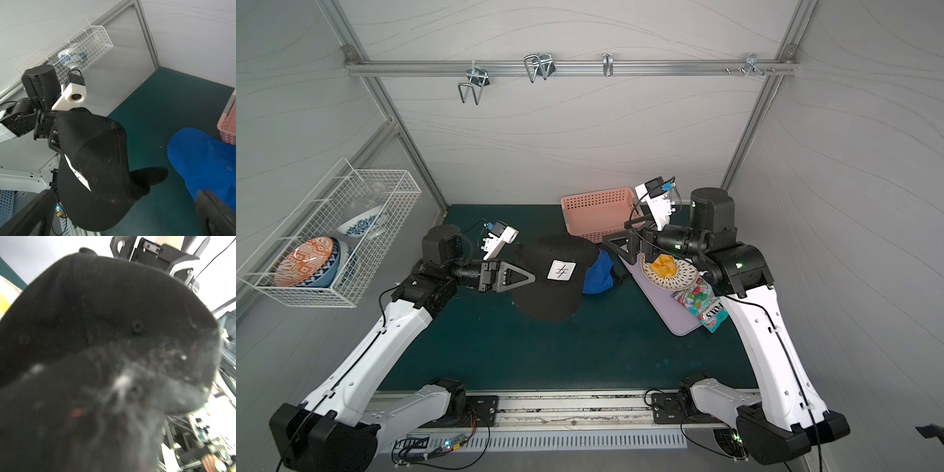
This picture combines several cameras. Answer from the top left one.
- Looking at this photo, what's the depth of the spot at column 43, row 199 in millimeters?
- 87 mm
- From this vantage point, how far off is the blue cap at column 213, row 168 in millimeters?
- 389 mm
- If you measured straight from the blue cap at column 213, row 168 to the spot at column 203, row 26 with a ruler, what would you get in millimeters?
- 502 mm
- Depth reading at the spot at column 14, row 86 in millimeters?
- 627 mm
- how far away is the spot at column 180, row 59 from the camera in this shot
(in millimeters)
- 772 mm
- I'm wondering how far the spot at column 165, row 90 is from the spot at column 180, row 59. (in millimeters)
- 170 mm
- Tell me the distance from the camera to the spot at column 83, row 6. (in millimeters)
- 631 mm
- need distance the spot at column 14, row 86 to the spot at column 136, row 67
(in millimeters)
- 619 mm
